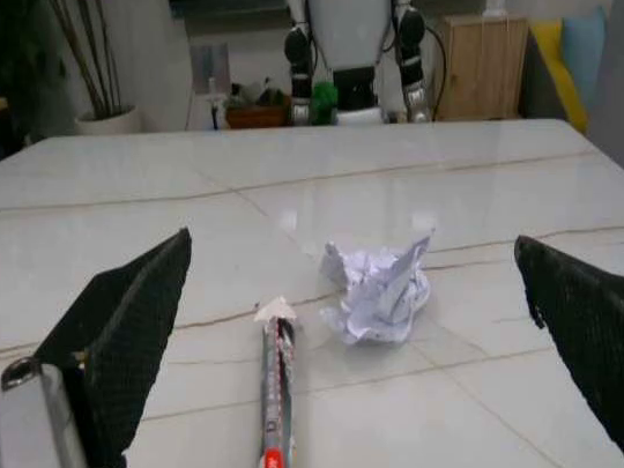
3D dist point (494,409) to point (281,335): 7.3 inches.
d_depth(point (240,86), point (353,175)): 64.5 inches.
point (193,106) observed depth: 104.6 inches.
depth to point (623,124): 52.3 inches.
